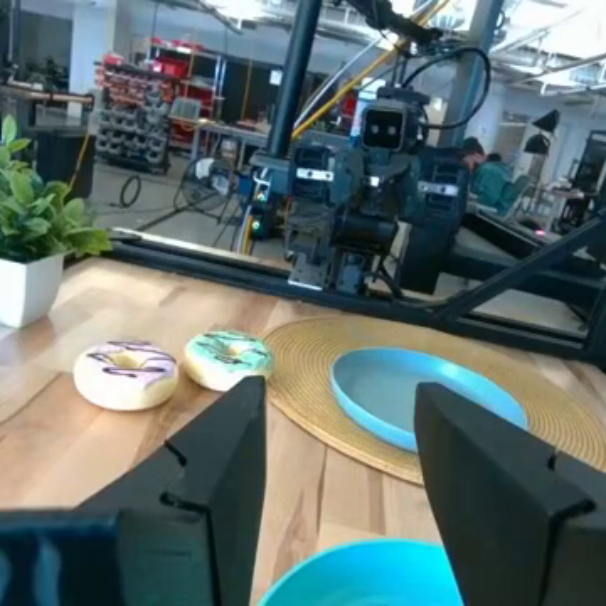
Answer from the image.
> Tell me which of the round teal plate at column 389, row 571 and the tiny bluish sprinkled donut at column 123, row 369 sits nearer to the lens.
round teal plate
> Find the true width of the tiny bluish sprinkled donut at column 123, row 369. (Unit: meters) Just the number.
0.07
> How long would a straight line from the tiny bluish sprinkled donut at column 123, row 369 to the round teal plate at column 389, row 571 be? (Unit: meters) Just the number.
0.23
